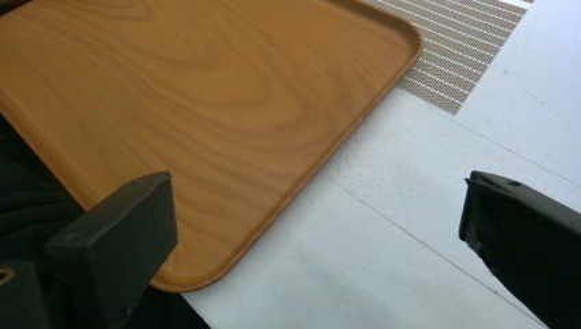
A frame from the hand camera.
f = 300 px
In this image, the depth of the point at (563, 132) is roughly 8.1 in.
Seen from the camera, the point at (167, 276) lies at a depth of 6.5 in.
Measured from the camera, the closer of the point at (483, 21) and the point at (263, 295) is the point at (263, 295).
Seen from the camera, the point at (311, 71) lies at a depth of 9.3 in.
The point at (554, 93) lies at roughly 8.7 in from the camera.
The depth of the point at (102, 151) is 8.2 in.
